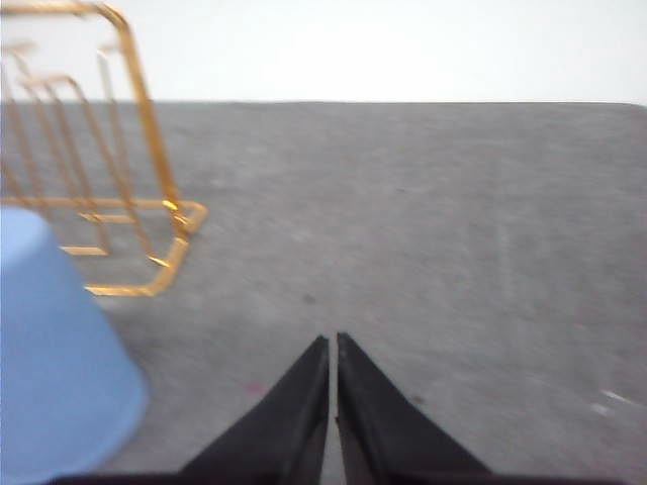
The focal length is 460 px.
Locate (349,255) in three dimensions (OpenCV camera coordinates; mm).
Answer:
(13, 11, 360)

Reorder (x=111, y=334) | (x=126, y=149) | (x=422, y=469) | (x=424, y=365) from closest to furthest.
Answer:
1. (x=422, y=469)
2. (x=111, y=334)
3. (x=424, y=365)
4. (x=126, y=149)

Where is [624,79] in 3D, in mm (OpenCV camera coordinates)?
(400, -222, 628)

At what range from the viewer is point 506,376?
0.846ft

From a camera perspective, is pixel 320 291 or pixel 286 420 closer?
pixel 286 420

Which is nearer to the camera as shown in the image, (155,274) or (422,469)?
(422,469)

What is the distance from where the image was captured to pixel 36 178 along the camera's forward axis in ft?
1.60

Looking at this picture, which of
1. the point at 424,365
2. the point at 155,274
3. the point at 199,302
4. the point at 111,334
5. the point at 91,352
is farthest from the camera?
the point at 155,274

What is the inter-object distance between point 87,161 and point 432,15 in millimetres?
469

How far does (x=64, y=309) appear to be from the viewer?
0.20 metres

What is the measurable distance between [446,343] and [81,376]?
0.20 meters

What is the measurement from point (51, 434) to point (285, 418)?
0.596ft

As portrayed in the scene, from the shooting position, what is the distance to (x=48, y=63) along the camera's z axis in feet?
2.26

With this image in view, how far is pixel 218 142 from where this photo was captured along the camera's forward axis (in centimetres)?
56.4

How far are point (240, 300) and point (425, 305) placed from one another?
0.416 feet

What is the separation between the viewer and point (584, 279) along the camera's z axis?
32.7 centimetres

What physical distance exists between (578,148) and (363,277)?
0.35 m

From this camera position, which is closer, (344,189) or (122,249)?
(122,249)

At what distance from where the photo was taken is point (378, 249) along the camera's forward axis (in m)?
0.37

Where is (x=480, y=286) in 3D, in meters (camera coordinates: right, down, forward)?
(0.105, 0.032, 0.323)

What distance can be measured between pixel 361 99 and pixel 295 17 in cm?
14.3

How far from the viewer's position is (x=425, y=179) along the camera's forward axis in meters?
0.47

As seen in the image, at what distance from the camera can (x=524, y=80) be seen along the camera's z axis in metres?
0.64
